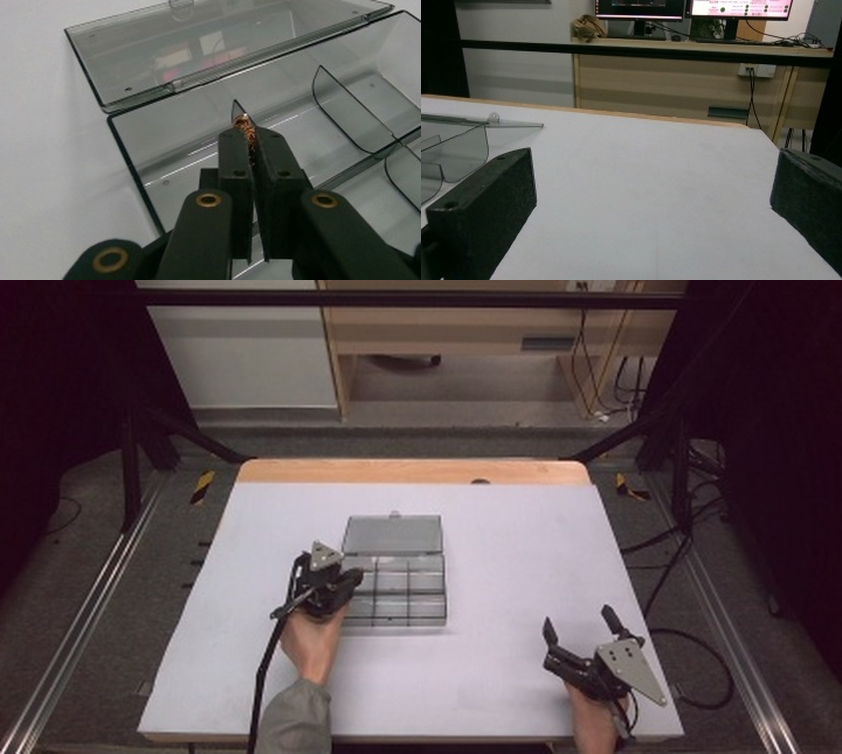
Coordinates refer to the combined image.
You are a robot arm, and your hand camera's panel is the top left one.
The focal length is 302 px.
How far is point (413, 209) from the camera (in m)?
0.151
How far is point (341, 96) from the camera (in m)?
0.178
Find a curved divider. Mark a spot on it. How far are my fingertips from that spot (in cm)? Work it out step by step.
Where the fingertips would meet: at (243, 155), depth ≈ 11.4 cm
Curved divider: at (347, 111), depth ≈ 17.7 cm
Ahead = object depth − fingertip depth = 17.7 − 11.4 = 6.3 cm
Right of the fingertips ≈ 6.7 cm
Down from the fingertips ≈ -2.2 cm
Straight-line distance = √(ahead² + right² + down²) = √(6.3² + 6.7² + (-2.2)²) = 9.5 cm
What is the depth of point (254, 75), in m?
0.153
